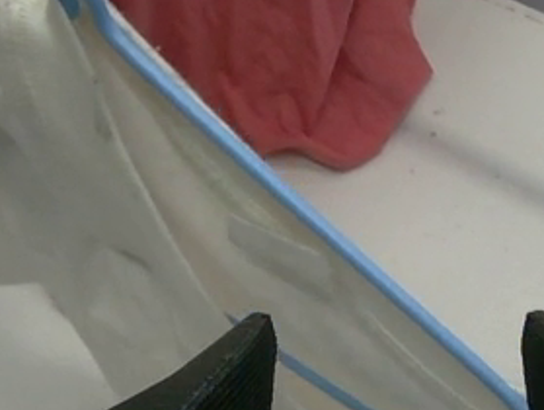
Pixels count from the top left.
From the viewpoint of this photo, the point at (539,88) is 695mm away.
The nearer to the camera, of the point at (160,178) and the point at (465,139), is the point at (160,178).
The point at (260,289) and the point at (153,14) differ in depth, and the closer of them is the point at (260,289).
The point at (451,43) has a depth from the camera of 739mm.
